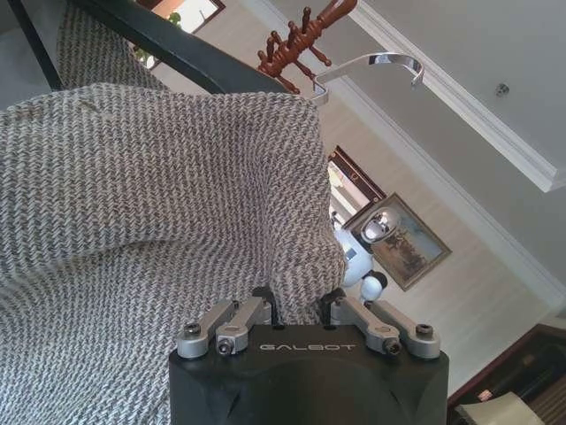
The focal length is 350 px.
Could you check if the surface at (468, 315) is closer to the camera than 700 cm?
yes

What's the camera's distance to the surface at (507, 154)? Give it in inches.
approx. 98.8 in

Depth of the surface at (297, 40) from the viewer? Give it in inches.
approx. 54.3 in

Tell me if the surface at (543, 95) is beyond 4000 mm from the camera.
no

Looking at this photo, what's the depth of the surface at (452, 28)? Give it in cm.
approx. 226.5 cm

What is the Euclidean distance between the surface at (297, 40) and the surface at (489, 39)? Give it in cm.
approx. 143.7 cm

